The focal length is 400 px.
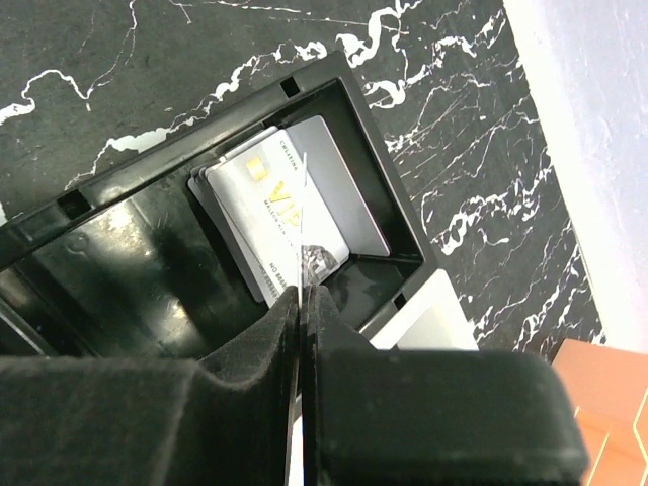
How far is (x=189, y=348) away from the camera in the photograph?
21.5 cm

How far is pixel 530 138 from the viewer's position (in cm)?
40.4

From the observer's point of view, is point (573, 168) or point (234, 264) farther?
point (573, 168)

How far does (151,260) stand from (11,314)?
69 mm

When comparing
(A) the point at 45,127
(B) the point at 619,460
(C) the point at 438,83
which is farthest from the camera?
(B) the point at 619,460

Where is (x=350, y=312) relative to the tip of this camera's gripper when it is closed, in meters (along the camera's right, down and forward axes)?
(0.021, 0.017, 0.053)

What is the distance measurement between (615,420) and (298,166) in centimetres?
38.8

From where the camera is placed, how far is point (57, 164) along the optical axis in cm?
18.2

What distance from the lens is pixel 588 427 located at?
398 mm

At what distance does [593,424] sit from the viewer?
39.2 centimetres

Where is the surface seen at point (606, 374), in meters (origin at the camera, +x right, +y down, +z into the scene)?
(0.293, 0.132, 0.408)

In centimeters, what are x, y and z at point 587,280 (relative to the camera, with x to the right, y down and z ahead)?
(32.6, 4.2, 48.9)

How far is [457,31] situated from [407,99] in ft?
0.297

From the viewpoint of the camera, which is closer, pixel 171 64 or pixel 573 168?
pixel 171 64

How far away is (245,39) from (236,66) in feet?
0.057

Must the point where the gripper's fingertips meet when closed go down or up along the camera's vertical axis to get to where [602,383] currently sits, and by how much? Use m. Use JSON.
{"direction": "down", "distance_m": 0.123}

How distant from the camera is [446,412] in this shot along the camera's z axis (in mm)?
31

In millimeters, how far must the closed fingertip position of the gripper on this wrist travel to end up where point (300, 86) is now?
83

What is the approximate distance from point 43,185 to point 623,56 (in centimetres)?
45.0

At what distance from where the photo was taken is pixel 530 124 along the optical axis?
15.87 inches

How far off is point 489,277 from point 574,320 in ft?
0.610

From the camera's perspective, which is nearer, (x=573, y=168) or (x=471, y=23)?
(x=471, y=23)

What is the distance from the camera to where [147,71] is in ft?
0.661

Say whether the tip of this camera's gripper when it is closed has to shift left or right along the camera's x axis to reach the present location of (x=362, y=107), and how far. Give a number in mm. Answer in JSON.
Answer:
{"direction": "right", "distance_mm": 25}

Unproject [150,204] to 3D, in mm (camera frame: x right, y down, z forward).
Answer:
(-88, -22, 201)

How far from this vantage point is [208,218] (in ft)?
0.715

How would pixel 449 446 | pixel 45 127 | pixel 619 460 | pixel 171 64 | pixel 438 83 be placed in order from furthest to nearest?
pixel 619 460, pixel 438 83, pixel 171 64, pixel 45 127, pixel 449 446
